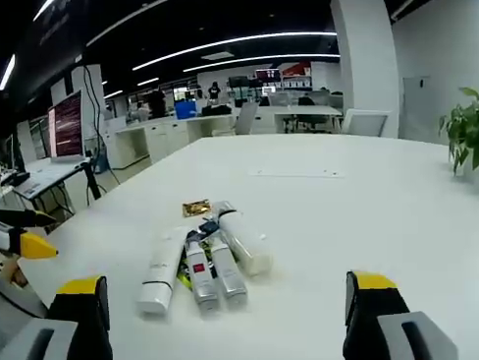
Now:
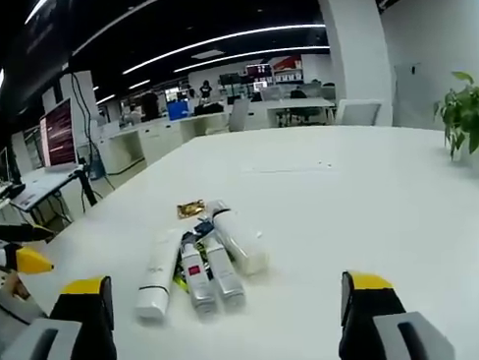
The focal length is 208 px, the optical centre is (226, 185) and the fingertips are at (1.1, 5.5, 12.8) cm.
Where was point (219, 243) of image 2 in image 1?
[224, 243]
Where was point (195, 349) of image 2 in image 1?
[196, 345]
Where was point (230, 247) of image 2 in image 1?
[234, 247]
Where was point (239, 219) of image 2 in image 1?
[244, 220]
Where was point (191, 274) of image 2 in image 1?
[195, 272]
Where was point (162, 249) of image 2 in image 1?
[166, 245]
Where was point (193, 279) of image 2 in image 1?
[197, 277]
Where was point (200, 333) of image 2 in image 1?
[202, 330]
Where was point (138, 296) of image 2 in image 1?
[141, 290]
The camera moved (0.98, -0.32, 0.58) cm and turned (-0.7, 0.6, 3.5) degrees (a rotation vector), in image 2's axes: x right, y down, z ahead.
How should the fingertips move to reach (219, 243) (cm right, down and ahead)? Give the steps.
Same point in image 1: (224, 243)
Lens distortion: small
Without the rotation = (224, 243) rotated by (0.7, -0.6, -3.5) degrees = (225, 240)
Disparity in x = 225 - 219 = 6 px, too small to triangulate
Depth by eye ≈ 32.4 cm
Right of the camera ≈ -1.1 cm
Down from the camera ≈ 9.2 cm
Offset = (right, down, depth) - fingertips = (-1.1, 9.2, 32.4) - (1.1, 5.5, 12.8) = (-2.2, 3.7, 19.6) cm
If I closed now, would that point be between the fingertips? no
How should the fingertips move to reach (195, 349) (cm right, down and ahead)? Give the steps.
Same point in image 1: (196, 345)
Lens distortion: too large to triangulate
Depth by eye ≈ 18.0 cm
Right of the camera ≈ -3.5 cm
Down from the camera ≈ 18.6 cm
Offset = (right, down, depth) - fingertips = (-3.5, 18.6, 18.0) - (1.1, 5.5, 12.8) = (-4.6, 13.1, 5.2) cm
If I closed now, would that point be between the fingertips? no
